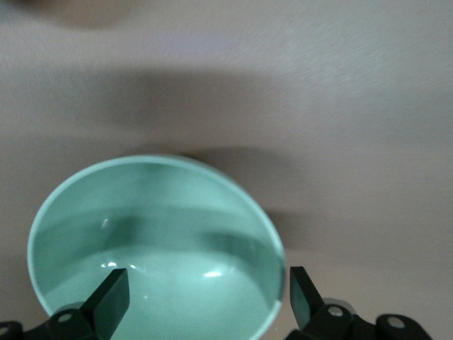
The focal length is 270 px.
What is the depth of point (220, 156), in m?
0.17
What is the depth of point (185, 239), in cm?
18.9
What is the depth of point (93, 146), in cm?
17.5
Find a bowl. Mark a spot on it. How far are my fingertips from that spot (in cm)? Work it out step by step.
Where the fingertips would meet: pixel (210, 270), depth ≈ 16.4 cm
Bowl: pixel (152, 234), depth ≈ 18.9 cm
Forward = object depth - fingertip depth = 18.9 - 16.4 = 2.5 cm
Right of the fingertips ≈ -4.2 cm
Down from the fingertips ≈ -1.6 cm
Distance = √(forward² + right² + down²) = √(2.5² + (-4.2)² + (-1.6)²) = 5.1 cm
